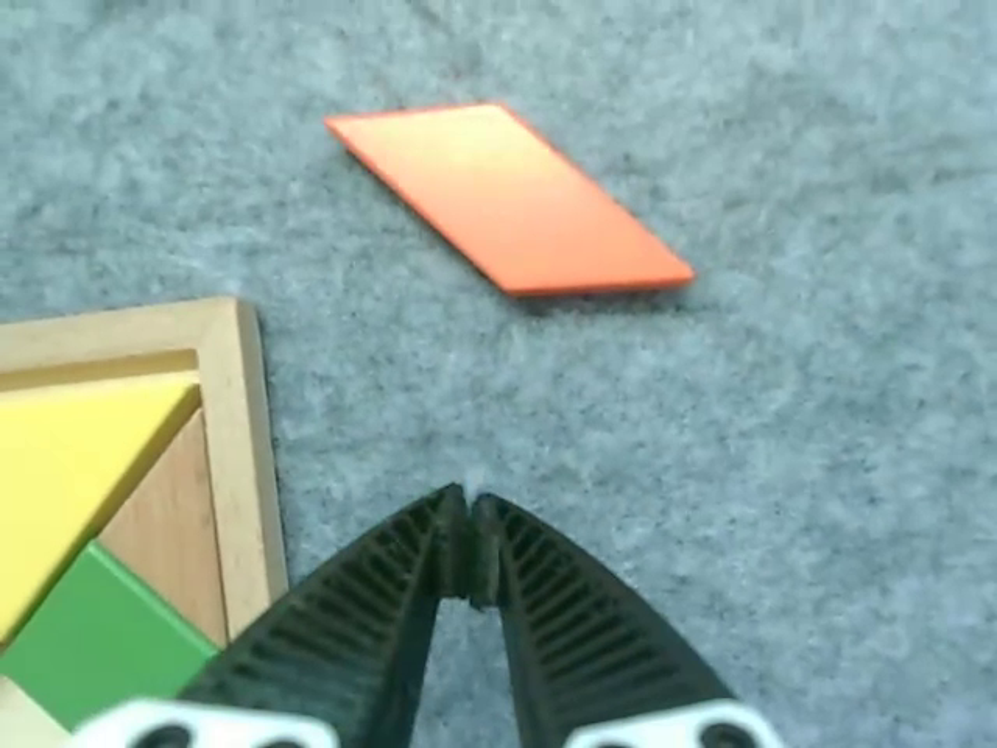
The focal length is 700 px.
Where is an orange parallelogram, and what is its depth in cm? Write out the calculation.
Location: (507, 197)
Edges: (461, 253), (552, 149)
Size in the image = sqrt((552 - 461)^2 + (253 - 149)^2) = 138 px
Actual size: about 2.6 cm
Depth = focal length * actual size / size in the image = 700 * 2.6 / 138 = 13.2 cm
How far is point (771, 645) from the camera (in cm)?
13.7
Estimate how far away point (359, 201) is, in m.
0.144
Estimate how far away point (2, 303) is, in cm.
15.3
